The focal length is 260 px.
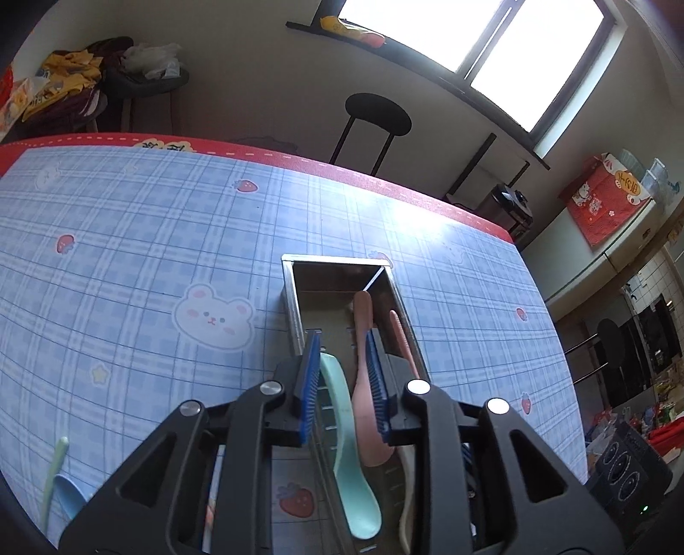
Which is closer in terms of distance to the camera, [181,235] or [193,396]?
[193,396]

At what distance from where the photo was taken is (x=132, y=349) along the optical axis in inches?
5.63

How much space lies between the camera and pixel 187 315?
0.18 metres

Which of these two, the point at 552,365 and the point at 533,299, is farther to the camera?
the point at 533,299

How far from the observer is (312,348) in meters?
0.11

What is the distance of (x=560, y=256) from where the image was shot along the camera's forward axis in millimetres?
1247

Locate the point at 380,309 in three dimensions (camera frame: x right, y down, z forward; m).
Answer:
(0.035, 0.031, 0.233)

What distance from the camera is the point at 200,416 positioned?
6.2cm

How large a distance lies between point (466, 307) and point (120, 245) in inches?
15.54

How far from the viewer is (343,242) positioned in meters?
0.29

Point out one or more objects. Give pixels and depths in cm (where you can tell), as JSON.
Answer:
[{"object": "white spoon", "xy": [406, 491]}, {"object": "mint spoon", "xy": [355, 461]}, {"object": "black stool", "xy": [378, 113], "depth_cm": 78.8}, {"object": "pink spoon", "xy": [366, 376]}, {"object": "black power strip", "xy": [620, 465]}, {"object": "green stick", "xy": [56, 465]}]

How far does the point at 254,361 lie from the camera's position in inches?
7.11

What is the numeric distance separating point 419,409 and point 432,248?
0.31 meters

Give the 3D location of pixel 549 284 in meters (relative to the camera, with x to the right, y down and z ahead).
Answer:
(1.341, 0.064, 1.308)

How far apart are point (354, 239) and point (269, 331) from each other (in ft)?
0.49

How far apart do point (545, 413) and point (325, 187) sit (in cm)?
45.5

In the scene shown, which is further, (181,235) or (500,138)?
(500,138)

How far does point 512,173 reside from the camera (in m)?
1.20
